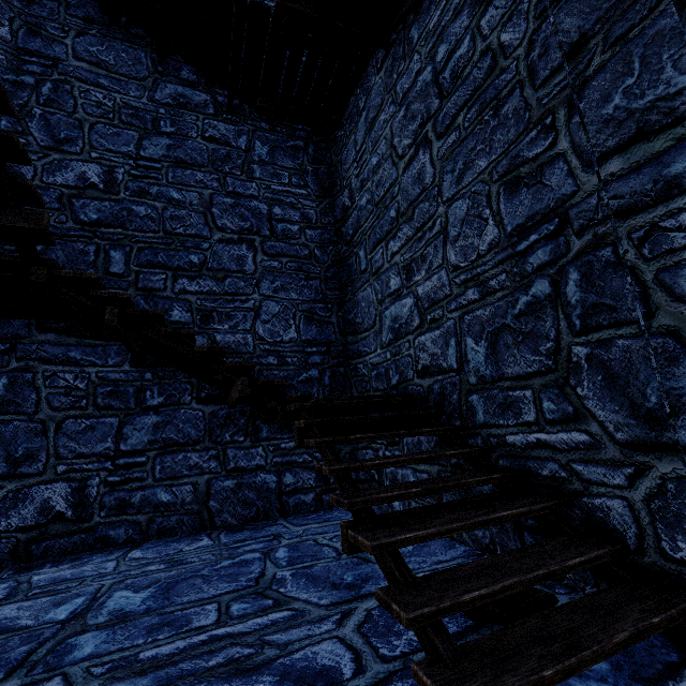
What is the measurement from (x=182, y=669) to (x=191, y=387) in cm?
395

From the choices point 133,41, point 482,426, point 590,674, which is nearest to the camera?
point 590,674

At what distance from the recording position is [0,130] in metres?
2.69

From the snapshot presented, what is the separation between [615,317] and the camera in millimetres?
2365

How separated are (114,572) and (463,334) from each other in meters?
4.62

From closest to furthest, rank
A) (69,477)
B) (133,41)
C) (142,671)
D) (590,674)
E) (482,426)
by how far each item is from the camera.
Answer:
1. (590,674)
2. (142,671)
3. (482,426)
4. (69,477)
5. (133,41)

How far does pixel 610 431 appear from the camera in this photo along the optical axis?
7.84ft

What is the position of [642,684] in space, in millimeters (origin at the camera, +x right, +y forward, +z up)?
(1476, 1690, -1683)

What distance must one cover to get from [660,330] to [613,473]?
1008 millimetres

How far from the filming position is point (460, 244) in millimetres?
3822

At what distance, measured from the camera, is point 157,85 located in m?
6.62

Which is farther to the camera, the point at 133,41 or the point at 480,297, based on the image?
the point at 133,41

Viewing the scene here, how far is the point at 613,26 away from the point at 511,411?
2962mm

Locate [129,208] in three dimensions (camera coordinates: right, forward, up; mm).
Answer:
(-3655, 5863, 2300)

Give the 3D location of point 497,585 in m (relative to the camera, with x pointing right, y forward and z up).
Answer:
(0.84, 1.85, -1.31)

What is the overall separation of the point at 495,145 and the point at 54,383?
6334 mm

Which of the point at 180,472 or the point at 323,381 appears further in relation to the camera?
the point at 323,381

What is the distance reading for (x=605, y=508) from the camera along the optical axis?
2414 millimetres

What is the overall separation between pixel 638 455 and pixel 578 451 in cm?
40

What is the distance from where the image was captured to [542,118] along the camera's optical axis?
2900mm

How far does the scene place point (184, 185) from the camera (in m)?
6.33

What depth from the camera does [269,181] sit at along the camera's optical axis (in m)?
7.01

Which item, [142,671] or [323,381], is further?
[323,381]
